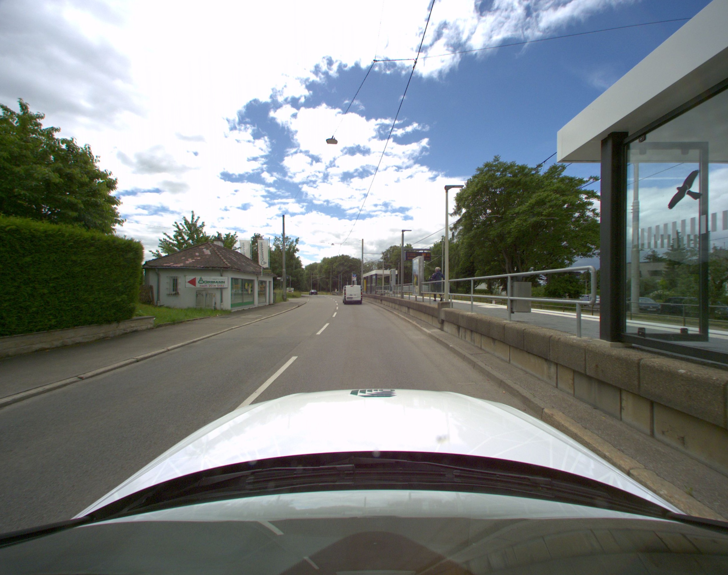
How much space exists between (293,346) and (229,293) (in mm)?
10968

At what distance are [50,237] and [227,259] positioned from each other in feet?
39.3

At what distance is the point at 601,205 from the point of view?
3114mm

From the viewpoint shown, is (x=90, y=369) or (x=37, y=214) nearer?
(x=90, y=369)

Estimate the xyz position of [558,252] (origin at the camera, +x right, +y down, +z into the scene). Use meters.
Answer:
(18.86, -3.29, 27.16)

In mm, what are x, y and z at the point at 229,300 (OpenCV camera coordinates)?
(-8377, 876, 16361)

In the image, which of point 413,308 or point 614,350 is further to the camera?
point 413,308

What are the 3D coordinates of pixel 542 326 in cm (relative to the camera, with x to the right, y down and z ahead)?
(286, 66, 449)

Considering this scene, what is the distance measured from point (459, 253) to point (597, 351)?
43.4 metres

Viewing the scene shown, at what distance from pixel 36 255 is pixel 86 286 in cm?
130

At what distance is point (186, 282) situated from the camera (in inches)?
593

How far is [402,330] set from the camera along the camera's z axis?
9984 millimetres

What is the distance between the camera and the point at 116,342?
25.4 ft

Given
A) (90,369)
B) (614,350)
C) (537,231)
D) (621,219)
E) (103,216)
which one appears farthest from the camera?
(537,231)

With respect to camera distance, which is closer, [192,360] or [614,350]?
[614,350]

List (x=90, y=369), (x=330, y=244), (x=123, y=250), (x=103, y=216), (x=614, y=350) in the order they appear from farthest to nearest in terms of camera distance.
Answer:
(x=330, y=244), (x=103, y=216), (x=123, y=250), (x=90, y=369), (x=614, y=350)

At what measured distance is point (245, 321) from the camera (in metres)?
12.9

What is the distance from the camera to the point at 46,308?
21.0ft

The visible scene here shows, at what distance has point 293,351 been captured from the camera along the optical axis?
6919 mm

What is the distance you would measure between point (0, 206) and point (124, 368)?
9.76 metres

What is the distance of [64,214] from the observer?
9681 millimetres

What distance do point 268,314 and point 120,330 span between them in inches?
329

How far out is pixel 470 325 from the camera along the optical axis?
6425 millimetres
